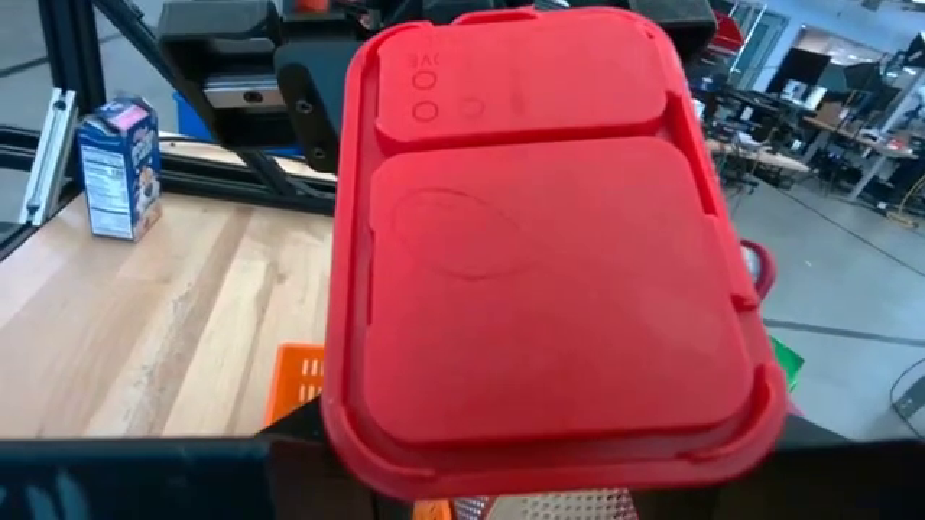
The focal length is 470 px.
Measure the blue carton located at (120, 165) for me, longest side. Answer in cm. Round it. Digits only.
14
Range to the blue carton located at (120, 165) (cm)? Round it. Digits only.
44
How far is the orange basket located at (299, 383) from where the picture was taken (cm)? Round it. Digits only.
37
